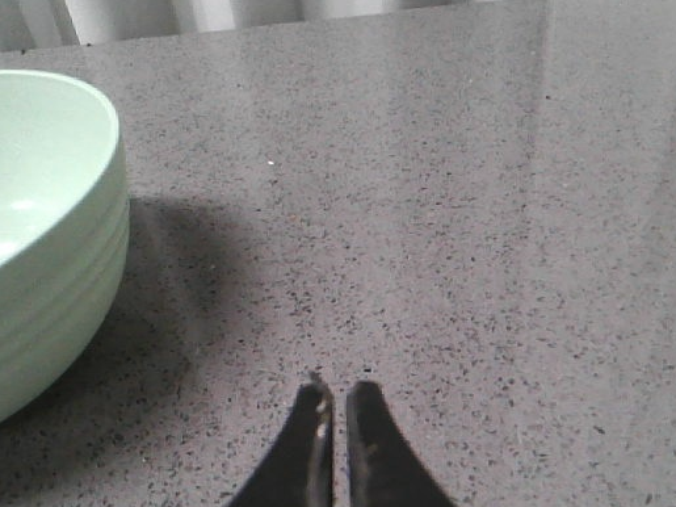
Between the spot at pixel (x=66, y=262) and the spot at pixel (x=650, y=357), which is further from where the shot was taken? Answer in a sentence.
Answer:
That's the spot at pixel (x=650, y=357).
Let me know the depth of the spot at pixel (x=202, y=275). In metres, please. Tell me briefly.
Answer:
0.328 meters.
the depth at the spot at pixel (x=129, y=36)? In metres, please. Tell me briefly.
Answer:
Depth: 0.645 meters.
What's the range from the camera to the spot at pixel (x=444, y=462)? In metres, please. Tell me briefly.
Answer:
Roughly 0.231 meters from the viewpoint.
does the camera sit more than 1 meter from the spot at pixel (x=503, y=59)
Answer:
No
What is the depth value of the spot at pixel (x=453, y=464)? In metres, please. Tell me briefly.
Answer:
Approximately 0.230 meters.
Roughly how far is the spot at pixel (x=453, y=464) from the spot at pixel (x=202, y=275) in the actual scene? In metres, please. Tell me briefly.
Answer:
Around 0.161 meters.
